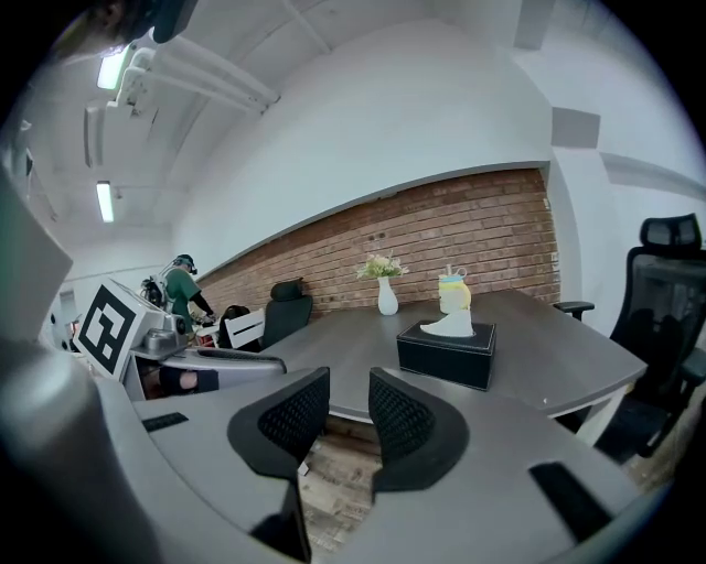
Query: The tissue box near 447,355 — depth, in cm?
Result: about 28.5 centimeters
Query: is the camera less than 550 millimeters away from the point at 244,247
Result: nope
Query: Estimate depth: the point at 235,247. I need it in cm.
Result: about 139.1 centimeters
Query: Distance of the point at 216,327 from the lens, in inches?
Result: about 52.7 inches
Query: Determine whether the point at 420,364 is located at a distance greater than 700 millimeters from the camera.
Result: nope
